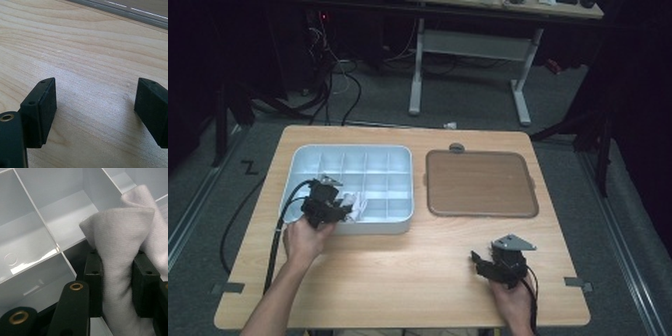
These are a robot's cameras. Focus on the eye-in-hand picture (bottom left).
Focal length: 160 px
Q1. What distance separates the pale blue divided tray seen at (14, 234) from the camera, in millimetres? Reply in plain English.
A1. The pale blue divided tray seen at (14, 234) appears at a camera distance of 259 mm.

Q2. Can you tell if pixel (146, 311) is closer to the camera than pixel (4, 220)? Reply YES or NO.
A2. YES.

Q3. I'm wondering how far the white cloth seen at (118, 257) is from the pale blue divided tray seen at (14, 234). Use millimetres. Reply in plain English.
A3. As the crow flies, the pale blue divided tray seen at (14, 234) to the white cloth seen at (118, 257) is 211 mm.

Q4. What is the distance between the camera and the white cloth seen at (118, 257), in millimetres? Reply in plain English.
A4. The estimated depth of the white cloth seen at (118, 257) from the camera is 94 mm.

